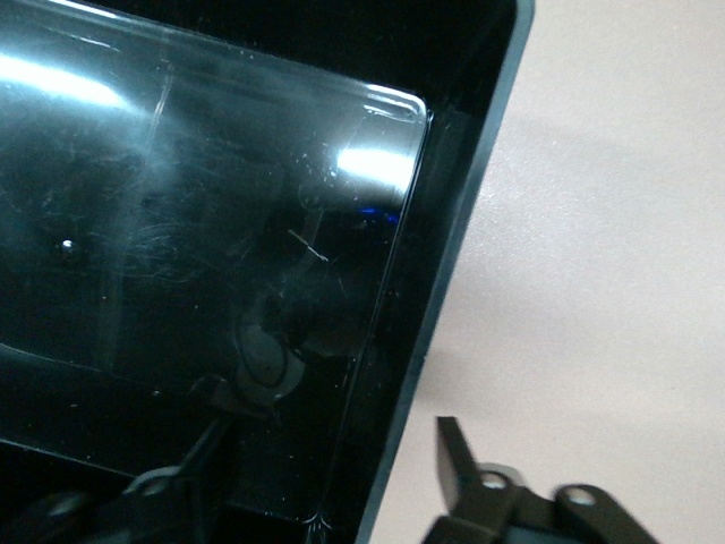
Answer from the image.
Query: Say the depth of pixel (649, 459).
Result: 21.8 centimeters
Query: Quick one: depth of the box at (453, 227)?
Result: 11.6 centimeters
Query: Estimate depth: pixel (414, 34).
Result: 14.5 centimeters
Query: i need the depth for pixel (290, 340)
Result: 21.6 centimeters
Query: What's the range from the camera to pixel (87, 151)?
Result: 20.4 centimeters
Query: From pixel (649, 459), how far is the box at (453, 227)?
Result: 18.9 centimeters
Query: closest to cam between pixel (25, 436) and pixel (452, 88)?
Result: pixel (452, 88)
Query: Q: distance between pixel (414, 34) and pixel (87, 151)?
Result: 16.0 centimeters
